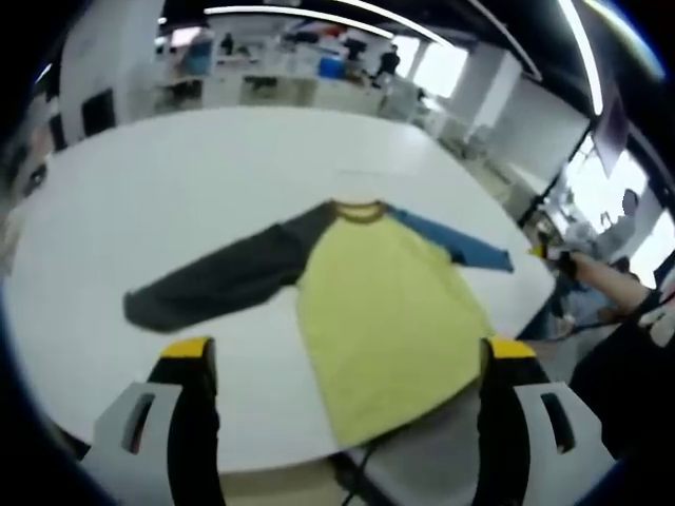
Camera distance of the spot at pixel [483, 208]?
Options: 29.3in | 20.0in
29.3in

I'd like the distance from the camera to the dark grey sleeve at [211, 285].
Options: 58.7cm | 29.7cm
29.7cm

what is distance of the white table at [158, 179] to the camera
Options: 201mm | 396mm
396mm

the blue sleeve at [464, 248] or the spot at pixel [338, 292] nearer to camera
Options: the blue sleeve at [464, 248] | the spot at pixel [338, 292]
the spot at pixel [338, 292]

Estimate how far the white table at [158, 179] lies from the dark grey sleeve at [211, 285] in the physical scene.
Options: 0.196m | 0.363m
0.363m

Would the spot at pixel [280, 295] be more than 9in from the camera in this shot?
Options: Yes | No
Yes

